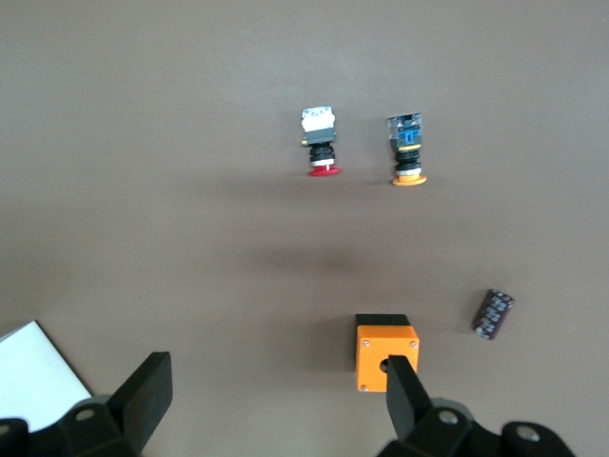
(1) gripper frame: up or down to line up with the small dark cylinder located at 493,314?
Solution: Down
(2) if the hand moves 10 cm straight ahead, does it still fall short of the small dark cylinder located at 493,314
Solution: Yes
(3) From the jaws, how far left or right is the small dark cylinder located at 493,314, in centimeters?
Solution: 25.9 cm right
